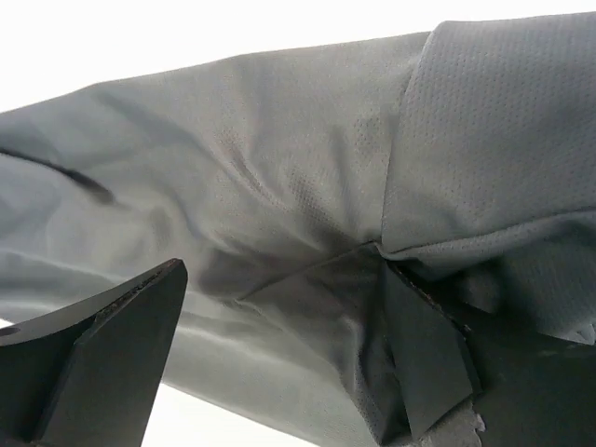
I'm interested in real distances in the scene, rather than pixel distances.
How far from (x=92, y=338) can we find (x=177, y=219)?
0.11 meters

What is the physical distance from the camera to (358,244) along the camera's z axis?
0.472 ft

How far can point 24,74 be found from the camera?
201 millimetres

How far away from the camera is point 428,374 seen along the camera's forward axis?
0.10m

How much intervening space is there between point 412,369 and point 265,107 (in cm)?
10.4

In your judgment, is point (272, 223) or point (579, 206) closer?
point (579, 206)

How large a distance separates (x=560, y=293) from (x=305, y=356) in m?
0.12

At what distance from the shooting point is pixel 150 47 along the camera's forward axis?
0.16 metres

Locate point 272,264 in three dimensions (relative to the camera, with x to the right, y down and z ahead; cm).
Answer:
(-1.2, 1.6, 16.7)

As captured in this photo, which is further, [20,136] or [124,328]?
[20,136]

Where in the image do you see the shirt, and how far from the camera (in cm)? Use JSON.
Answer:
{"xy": [307, 185], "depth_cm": 13.6}

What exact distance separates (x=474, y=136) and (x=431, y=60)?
24 millimetres

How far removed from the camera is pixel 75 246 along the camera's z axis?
22.1 cm

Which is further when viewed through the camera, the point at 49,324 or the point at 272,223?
the point at 272,223

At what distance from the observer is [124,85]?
16.3 cm

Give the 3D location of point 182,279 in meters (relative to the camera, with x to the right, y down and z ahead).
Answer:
(-0.047, 0.021, 0.148)

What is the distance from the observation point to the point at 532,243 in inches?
3.91

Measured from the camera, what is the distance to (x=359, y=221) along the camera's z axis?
0.14 m
